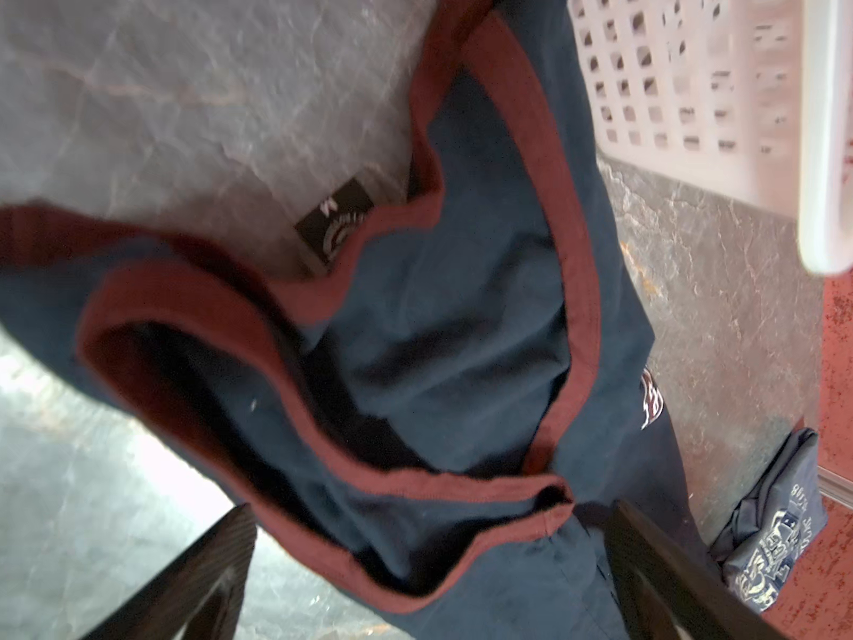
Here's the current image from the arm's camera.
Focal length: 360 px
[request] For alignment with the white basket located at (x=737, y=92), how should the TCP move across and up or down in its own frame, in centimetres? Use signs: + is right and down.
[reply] (9.5, -9.6)
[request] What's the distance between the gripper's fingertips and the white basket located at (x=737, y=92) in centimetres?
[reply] 15.0
